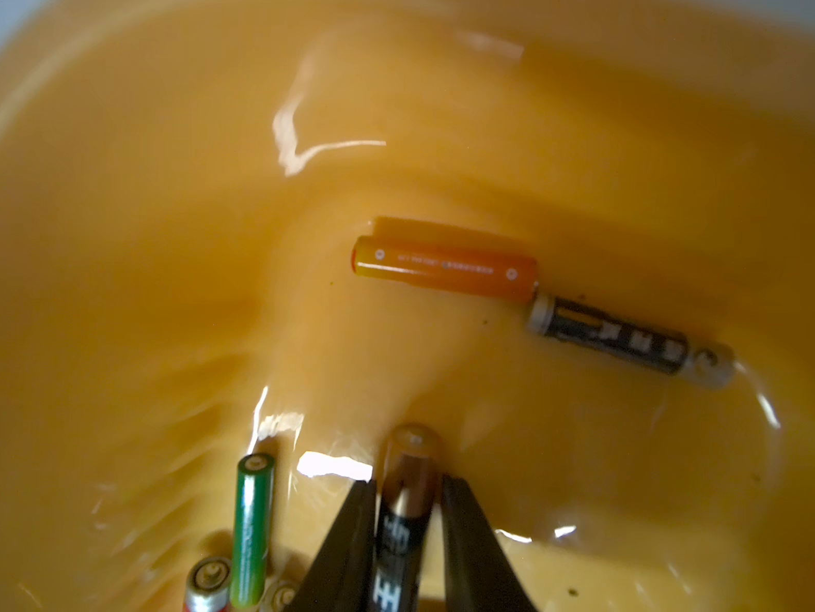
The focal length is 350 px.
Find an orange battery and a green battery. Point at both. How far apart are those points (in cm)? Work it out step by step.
Orange battery: pixel (446, 268), depth ~ 8.2 cm
Green battery: pixel (256, 466), depth ~ 10.1 cm
Offset in the image plane ~ 7.4 cm
Depth offset = 10.1 - 8.2 = 1.9 cm
Distance = sqrt(offset in the image plane**2 + depth offset**2) = sqrt(7.4**2 + 1.9**2) = 7.6 cm
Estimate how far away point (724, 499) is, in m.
0.083
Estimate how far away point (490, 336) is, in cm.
8.8
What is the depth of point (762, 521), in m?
0.082
